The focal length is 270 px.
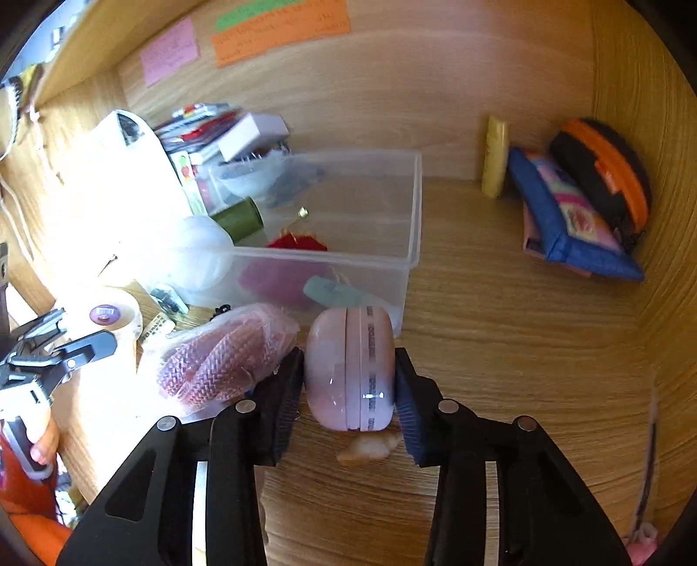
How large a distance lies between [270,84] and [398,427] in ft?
1.37

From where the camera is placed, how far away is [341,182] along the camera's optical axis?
0.26 m

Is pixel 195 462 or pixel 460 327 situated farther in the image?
pixel 460 327

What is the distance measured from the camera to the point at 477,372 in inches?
5.97

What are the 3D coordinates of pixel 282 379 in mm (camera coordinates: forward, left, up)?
(91, 22, -32)

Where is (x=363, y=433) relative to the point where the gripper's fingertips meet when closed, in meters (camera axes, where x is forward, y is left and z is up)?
(0.008, -0.010, -0.046)

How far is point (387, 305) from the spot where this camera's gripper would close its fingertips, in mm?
44

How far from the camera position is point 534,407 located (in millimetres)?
125

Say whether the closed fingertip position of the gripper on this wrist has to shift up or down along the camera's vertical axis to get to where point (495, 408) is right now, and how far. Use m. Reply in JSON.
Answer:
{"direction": "down", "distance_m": 0.035}

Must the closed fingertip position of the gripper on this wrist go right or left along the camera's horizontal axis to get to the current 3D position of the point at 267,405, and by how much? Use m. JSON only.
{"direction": "left", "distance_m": 0.025}

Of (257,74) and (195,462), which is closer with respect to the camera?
(195,462)

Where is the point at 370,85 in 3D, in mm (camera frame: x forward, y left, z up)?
(265, -32, 255)

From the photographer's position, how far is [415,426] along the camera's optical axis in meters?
0.07

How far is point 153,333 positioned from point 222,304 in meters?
0.08

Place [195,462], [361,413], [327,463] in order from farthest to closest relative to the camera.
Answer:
1. [327,463]
2. [361,413]
3. [195,462]

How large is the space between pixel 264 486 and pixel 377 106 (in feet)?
1.29

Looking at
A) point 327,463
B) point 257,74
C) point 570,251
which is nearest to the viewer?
point 327,463

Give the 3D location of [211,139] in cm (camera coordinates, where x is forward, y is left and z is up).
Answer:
(28.9, 17.8, 20.1)

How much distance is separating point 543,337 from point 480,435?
14.4 cm

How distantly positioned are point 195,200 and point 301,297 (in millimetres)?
281

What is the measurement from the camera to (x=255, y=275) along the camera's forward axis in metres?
0.16

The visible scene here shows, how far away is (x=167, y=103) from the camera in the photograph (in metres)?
0.32

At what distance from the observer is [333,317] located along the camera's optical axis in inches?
4.56

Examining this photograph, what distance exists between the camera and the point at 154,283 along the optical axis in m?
0.21

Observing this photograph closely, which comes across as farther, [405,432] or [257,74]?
[257,74]

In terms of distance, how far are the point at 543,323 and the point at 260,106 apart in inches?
16.94

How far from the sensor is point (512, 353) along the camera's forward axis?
0.15m
